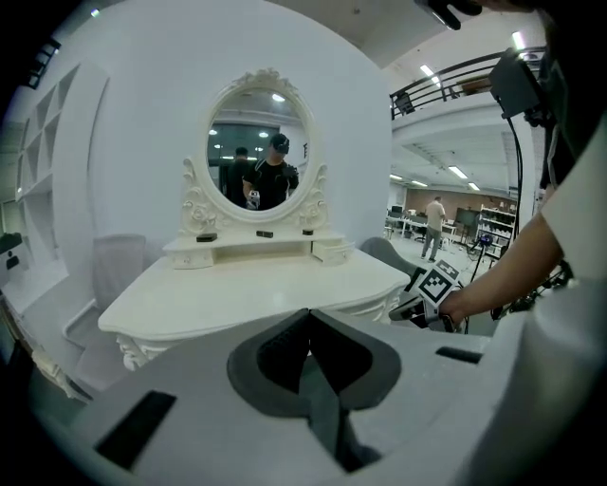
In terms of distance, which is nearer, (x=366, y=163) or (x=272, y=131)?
(x=272, y=131)

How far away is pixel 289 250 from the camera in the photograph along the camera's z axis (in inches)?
25.67

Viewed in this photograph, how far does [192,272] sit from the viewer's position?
16.80 inches

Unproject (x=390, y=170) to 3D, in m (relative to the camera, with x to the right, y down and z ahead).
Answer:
(0.574, -0.475, 0.829)

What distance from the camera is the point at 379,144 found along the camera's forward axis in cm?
74.7

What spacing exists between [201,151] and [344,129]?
698 mm

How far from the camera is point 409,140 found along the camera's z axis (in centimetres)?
218.0

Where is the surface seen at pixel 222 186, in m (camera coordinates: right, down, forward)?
(-0.355, -0.232, 0.543)

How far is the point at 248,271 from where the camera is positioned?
1.579 ft

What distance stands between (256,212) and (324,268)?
1.214 feet

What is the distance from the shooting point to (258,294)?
0.36 meters

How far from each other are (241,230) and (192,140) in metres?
0.44

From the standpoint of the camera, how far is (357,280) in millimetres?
444

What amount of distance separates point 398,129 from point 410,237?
4.17 meters

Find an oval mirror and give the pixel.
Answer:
(258, 157)

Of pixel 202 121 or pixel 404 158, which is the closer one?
pixel 202 121

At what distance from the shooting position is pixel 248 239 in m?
0.53

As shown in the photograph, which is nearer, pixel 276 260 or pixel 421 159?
pixel 276 260
